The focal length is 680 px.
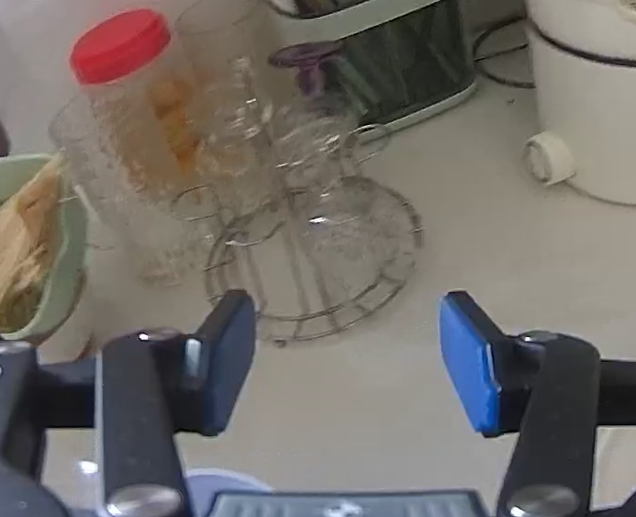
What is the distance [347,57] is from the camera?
559 millimetres

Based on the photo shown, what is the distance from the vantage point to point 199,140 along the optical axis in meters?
0.51

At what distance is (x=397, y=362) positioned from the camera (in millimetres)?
448

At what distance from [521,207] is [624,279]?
10.9 centimetres

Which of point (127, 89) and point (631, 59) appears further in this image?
point (127, 89)

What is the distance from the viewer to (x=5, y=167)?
473 mm

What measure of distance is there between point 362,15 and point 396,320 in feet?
0.81

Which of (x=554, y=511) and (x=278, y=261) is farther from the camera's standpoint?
(x=278, y=261)

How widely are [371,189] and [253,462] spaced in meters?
0.19

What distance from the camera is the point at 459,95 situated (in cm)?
61.0

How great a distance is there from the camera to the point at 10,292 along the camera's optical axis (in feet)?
1.44

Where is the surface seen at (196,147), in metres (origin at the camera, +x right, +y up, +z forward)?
(-0.093, 0.084, 0.511)

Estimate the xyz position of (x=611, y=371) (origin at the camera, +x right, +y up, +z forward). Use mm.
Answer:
(41, -17, 89)

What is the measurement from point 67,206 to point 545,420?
0.42 meters

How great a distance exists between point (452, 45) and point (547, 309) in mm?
274

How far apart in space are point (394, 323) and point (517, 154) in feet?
0.63

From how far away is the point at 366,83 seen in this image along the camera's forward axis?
1.904 feet

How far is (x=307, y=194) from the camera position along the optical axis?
43.5cm

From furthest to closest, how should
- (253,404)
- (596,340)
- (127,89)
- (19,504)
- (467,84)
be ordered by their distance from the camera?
(467,84)
(127,89)
(253,404)
(596,340)
(19,504)

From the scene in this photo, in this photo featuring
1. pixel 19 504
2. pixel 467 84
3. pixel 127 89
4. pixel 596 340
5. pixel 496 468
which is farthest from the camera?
pixel 467 84

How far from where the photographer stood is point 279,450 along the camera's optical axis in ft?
1.39

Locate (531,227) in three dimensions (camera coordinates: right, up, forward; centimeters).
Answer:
(16.0, 2.1, 49.3)
